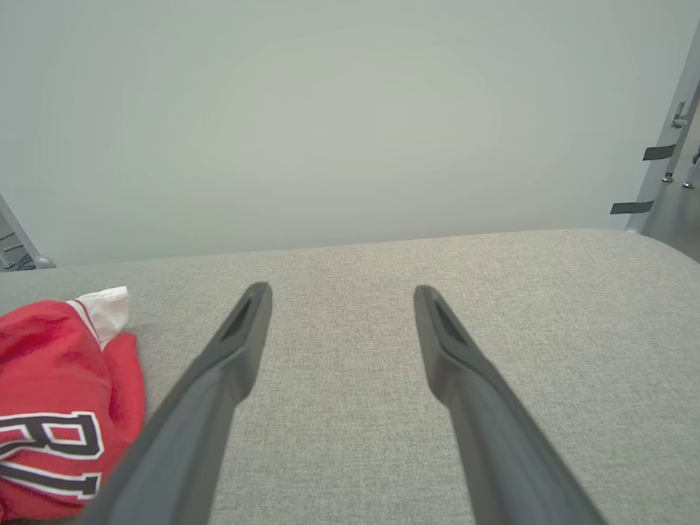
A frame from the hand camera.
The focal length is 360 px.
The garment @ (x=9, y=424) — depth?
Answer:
0.163 meters.
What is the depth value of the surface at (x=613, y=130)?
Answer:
0.549 meters.
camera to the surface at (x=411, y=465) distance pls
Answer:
0.211 meters.
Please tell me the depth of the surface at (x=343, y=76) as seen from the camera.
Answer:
0.515 meters.
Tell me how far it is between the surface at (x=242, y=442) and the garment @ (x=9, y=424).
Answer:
0.124 meters.
